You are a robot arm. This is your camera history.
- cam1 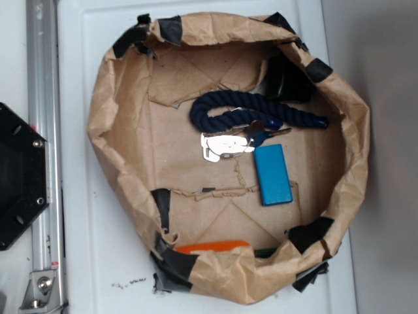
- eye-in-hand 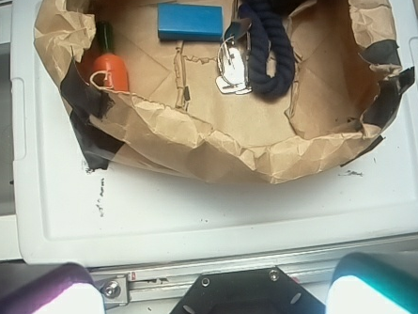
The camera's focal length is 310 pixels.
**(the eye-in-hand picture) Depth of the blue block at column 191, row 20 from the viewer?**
11.8 inches

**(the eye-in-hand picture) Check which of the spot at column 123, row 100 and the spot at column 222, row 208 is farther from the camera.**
the spot at column 222, row 208

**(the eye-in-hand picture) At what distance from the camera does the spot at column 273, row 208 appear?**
11.6 inches

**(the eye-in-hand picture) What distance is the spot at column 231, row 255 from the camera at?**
11.4 inches

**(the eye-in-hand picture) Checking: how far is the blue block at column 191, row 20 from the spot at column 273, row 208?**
7.8 inches

